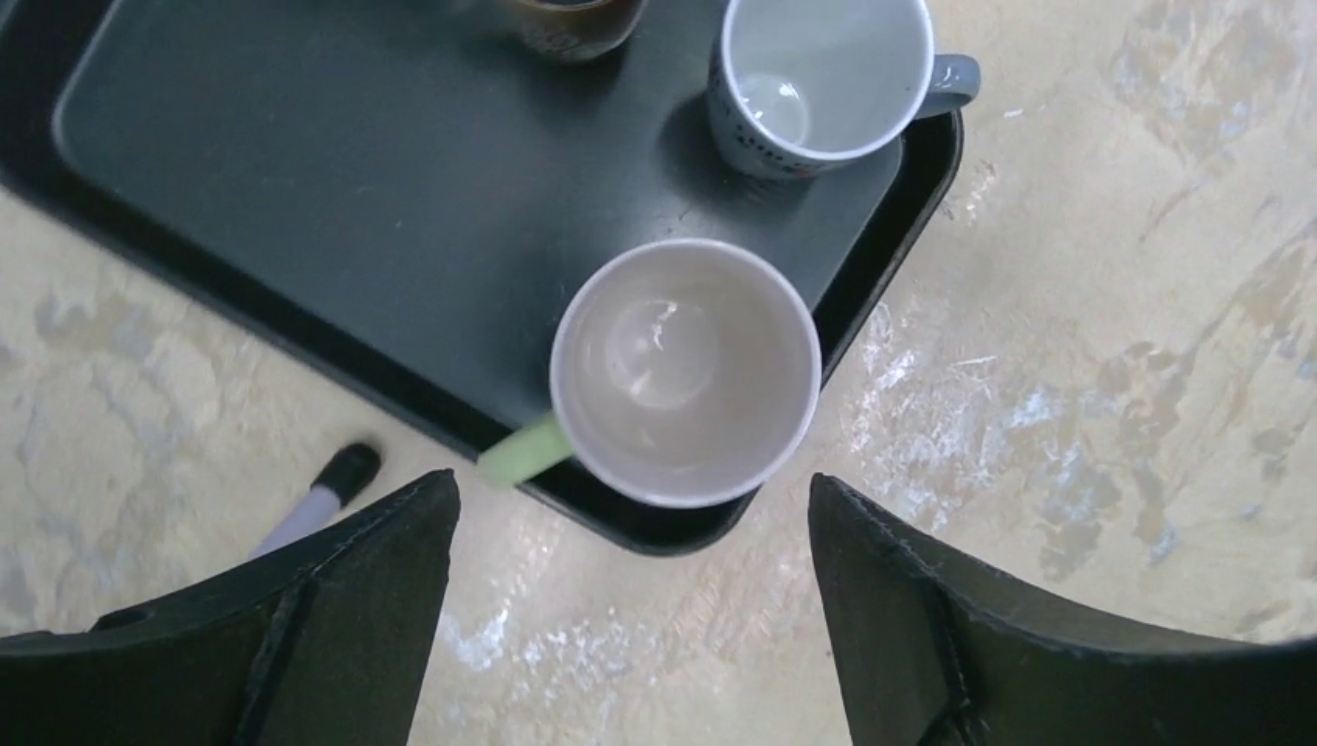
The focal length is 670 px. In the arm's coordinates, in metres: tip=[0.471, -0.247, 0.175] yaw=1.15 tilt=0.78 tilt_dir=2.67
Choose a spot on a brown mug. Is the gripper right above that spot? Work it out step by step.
Brown mug: pixel (583, 39)
Where the gripper would land: (632, 436)
Gap right in the image: about -0.018 m
Gap up in the image: about 0.139 m
Image right, in the arm's axes = (cos(yaw), sin(yaw)) = (cos(1.15), sin(1.15)) = (0.408, 0.913)
Image up, in the arm's axes = (-sin(yaw), cos(yaw)) = (-0.913, 0.408)
Move = gap right * image right + gap up * image up = -0.018 * (0.408, 0.913) + 0.139 * (-0.913, 0.408) = (-0.134, 0.040) m
Target = tip + move = (0.471, -0.247) + (-0.134, 0.040) = (0.337, -0.207) m
Distance to move = sqrt((-0.134)^2 + 0.040^2) = 0.140 m
Lined up (within 0.02 m)? 0.140 >= 0.02, so no
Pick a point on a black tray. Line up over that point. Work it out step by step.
Black tray: pixel (376, 179)
Where the gripper would land: (632, 436)
Gap right in the image: about -0.109 m
Gap up in the image: about 0.098 m
Image right, in the arm's axes = (cos(yaw), sin(yaw)) = (cos(1.15), sin(1.15)) = (0.408, 0.913)
Image up, in the arm's axes = (-sin(yaw), cos(yaw)) = (-0.913, 0.408)
Move = gap right * image right + gap up * image up = -0.109 * (0.408, 0.913) + 0.098 * (-0.913, 0.408) = (-0.134, -0.060) m
Target = tip + move = (0.471, -0.247) + (-0.134, -0.060) = (0.337, -0.307) m
Distance to move = sqrt((-0.134)^2 + (-0.060)^2) = 0.147 m
Lined up before moving (within 0.02 m)? 0.147 >= 0.02, so no
